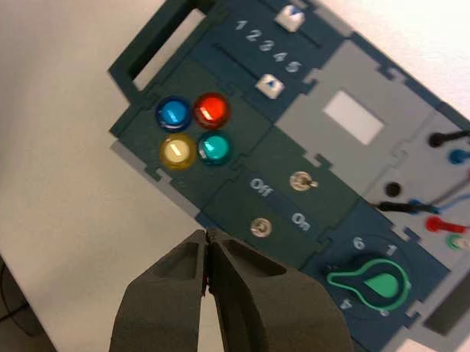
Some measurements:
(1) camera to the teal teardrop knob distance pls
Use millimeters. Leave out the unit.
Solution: 260
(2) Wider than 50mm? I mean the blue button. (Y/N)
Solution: N
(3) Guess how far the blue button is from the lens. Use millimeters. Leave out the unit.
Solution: 280
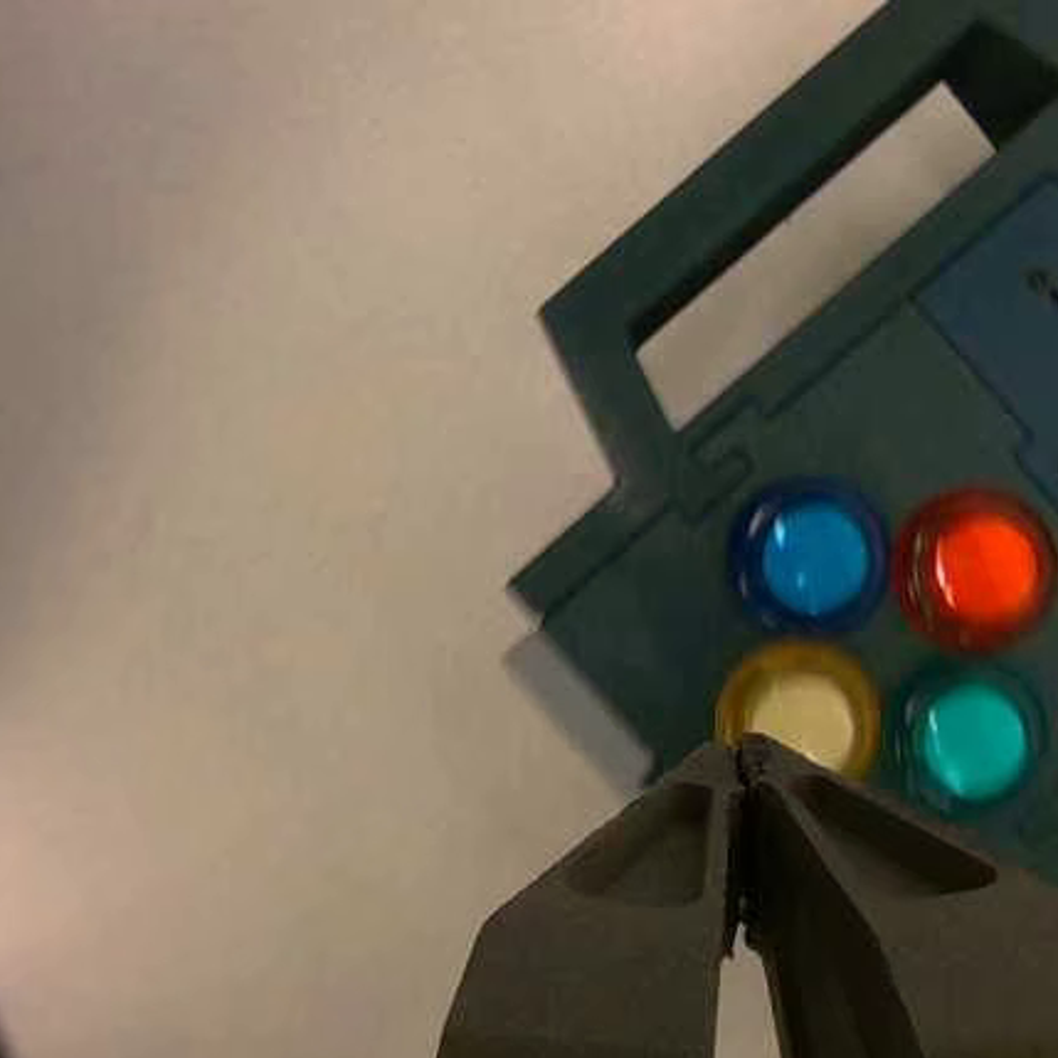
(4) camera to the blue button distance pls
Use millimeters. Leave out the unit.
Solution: 202
